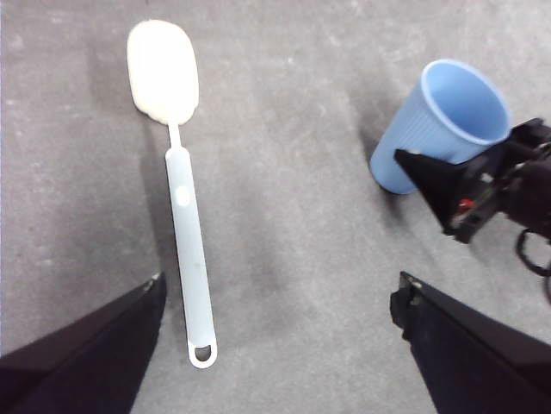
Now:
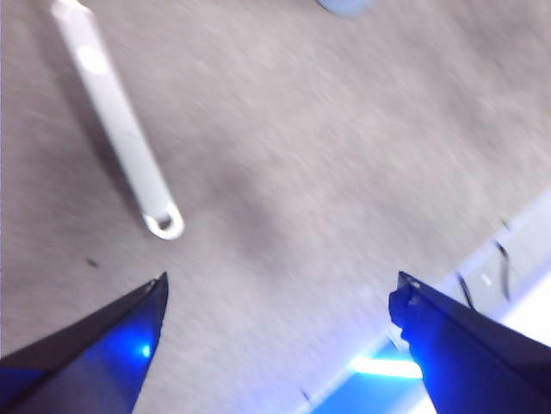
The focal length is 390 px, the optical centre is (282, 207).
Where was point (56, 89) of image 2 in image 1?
[146, 211]
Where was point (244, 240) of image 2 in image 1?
[268, 386]
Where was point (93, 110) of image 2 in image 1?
[170, 235]
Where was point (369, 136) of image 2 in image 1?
hidden
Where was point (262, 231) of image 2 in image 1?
[286, 381]
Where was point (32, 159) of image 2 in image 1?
[108, 267]
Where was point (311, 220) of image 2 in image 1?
[334, 380]
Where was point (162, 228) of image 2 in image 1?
[199, 358]
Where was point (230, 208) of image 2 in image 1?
[262, 350]
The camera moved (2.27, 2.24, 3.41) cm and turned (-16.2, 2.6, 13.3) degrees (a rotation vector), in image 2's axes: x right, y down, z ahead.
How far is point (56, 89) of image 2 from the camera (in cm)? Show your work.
Same point in image 1: (146, 211)
Lens distortion: small
With the camera's turn undone = (146, 211) rotated by (16.2, -2.6, -13.3) degrees = (114, 134)
Shift in x = 114 - 56 = 58 px
Pixels from centre = 114 - 282 = -168 px
Depth = (focal length * move right - pixels from centre * move ahead) / shift = (390 * 2.27 - (-168) * 3.41) / 58 = (885.3 - (-572.88)) / 58 = 1458.18 / 58 = 25.1 cm
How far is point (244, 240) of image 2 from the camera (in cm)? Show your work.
Same point in image 1: (268, 386)
Lens distortion: small
With the camera's turn undone = (268, 386) rotated by (16.2, -2.6, -13.3) degrees = (278, 266)
Shift in x = 278 - 244 = 34 px
Pixels from centre = 278 - 282 = -4 px
Depth = (focal length * move right - pixels from centre * move ahead) / shift = (390 * 2.27 - (-4) * 3.41) / 34 = (885.3 - (-13.64)) / 34 = 898.94 / 34 = 26.4 cm
